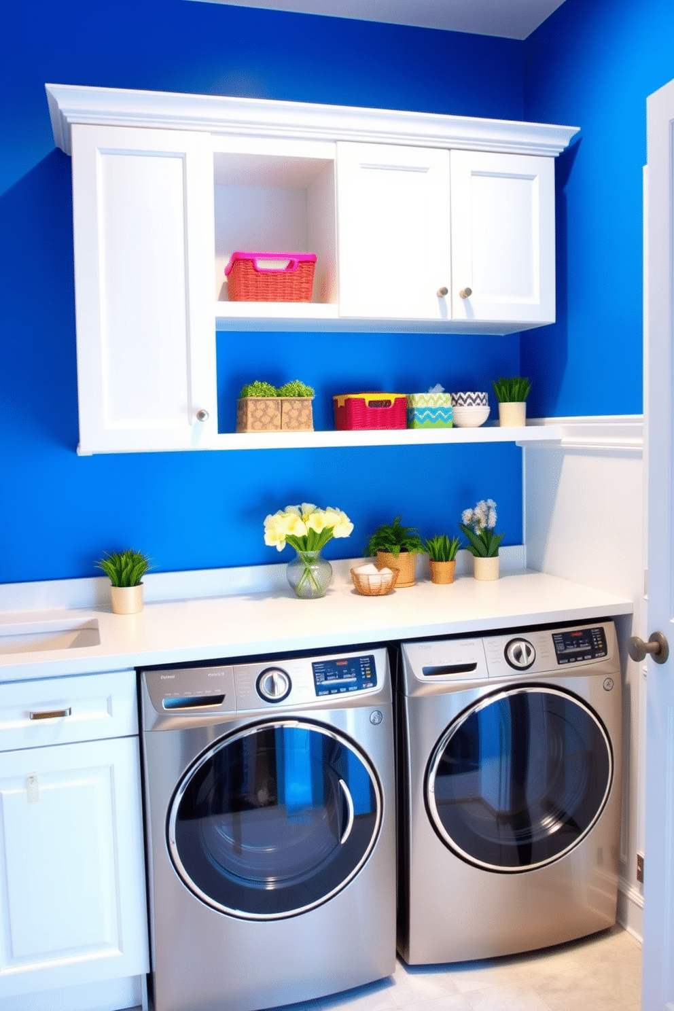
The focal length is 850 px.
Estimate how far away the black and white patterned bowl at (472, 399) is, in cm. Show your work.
Endpoints: (451, 400), (488, 398)
Physical size ≈ 11.7 cm
Apparent size = √((488 - 451)² + (400 - 398)²) = 37 px
Depth = focal length × physical size / apparent size = 850 × 11.7 / 37 = 268.8 cm
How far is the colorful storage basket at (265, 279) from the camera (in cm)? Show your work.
Endpoints: (225, 274), (314, 276)
Physical size ≈ 25.0 cm
Apparent size = √((314 - 225)² + (276 - 274)²) = 89 px
Depth = focal length × physical size / apparent size = 850 × 25.0 / 89 = 238.8 cm
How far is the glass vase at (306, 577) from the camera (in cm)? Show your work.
Endpoints: (309, 551), (309, 598)
Physical size ≈ 14.3 cm
Apparent size = 598 - 551 = 47 px
Depth = focal length × physical size / apparent size = 850 × 14.3 / 47 = 258.6 cm
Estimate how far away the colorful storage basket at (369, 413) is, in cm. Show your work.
Endpoints: (334, 411), (406, 410)
Physical size ≈ 21.9 cm
Apparent size = √((406 - 334)² + (411 - 410)²) = 72 px
Depth = focal length × physical size / apparent size = 850 × 21.9 / 72 = 258.5 cm
